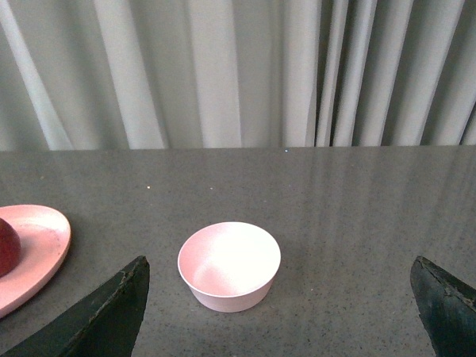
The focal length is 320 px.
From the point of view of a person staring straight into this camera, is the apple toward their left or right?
Right

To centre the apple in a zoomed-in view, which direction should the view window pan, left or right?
Left

